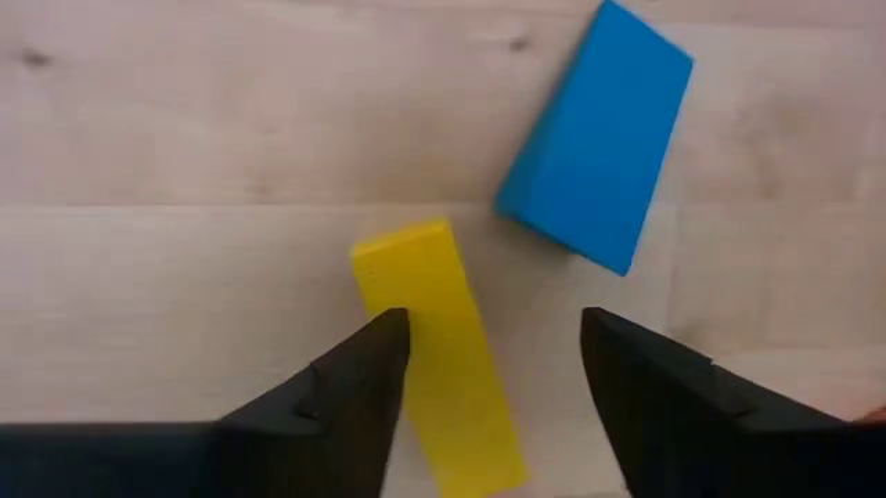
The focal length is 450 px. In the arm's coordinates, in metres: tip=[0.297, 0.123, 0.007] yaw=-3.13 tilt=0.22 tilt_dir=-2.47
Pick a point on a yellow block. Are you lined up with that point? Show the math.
Yellow block: pixel (407, 264)
Spot straight below the gripper: (488, 331)
Gap right in the picture: about -0.019 m
Gap up in the picture: about 0.017 m
Picture right, in the arm's axes = (cos(yaw), sin(yaw)) = (cos(-3.13), sin(-3.13)) = (-1.000, -0.012)
Picture up, in the arm's axes = (-sin(yaw), cos(yaw)) = (0.012, -1.000)
Move = gap right * picture right + gap up * picture up = -0.019 * (-1.000, -0.012) + 0.017 * (0.012, -1.000) = (0.019, -0.017) m
Target = tip + move = (0.297, 0.123) + (0.019, -0.017) = (0.316, 0.106) m
Length of the move = sqrt(0.019^2 + (-0.017)^2) = 0.025 m
Lined up (within 0.02 m)? 0.025 >= 0.02, so no
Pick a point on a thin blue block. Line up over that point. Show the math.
Thin blue block: pixel (579, 184)
Spot straight below the gripper: (488, 331)
Gap right in the picture: about 0.019 m
Gap up in the picture: about 0.036 m
Picture right, in the arm's axes = (cos(yaw), sin(yaw)) = (cos(-3.13), sin(-3.13)) = (-1.000, -0.012)
Picture up, in the arm's axes = (-sin(yaw), cos(yaw)) = (0.012, -1.000)
Move = gap right * picture right + gap up * picture up = 0.019 * (-1.000, -0.012) + 0.036 * (0.012, -1.000) = (-0.019, -0.036) m
Target = tip + move = (0.297, 0.123) + (-0.019, -0.036) = (0.278, 0.087) m
Length of the move = sqrt((-0.019)^2 + (-0.036)^2) = 0.041 m
Lined up already (within 0.02 m)? 0.041 >= 0.02, so no
